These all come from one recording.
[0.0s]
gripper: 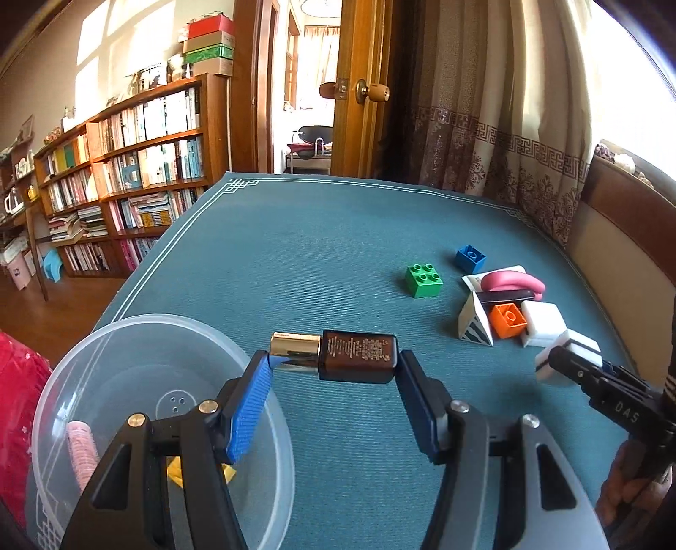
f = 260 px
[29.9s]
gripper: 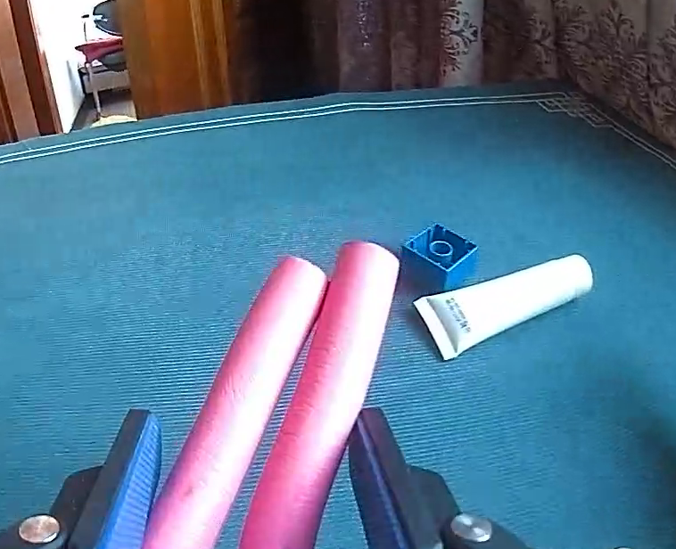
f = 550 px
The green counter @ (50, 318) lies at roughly 28 centimetres from the camera.
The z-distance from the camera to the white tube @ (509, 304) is 27 centimetres.
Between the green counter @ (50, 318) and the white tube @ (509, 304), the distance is 25 centimetres.
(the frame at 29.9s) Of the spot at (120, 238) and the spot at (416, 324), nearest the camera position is the spot at (416, 324).
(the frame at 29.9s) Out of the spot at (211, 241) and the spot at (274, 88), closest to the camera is the spot at (211, 241).
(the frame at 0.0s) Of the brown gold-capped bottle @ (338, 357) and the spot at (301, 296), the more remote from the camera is the spot at (301, 296).
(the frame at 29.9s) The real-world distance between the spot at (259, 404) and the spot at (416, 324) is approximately 18 centimetres.
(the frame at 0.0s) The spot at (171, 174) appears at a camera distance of 102 centimetres.
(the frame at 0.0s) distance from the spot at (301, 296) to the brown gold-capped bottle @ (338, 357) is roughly 16 centimetres
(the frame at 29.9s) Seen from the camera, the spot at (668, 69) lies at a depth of 44 centimetres.
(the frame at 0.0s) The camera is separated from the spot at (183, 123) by 87 centimetres.
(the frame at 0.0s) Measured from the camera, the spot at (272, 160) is 219 centimetres away.
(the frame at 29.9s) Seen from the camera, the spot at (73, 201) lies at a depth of 38 centimetres.
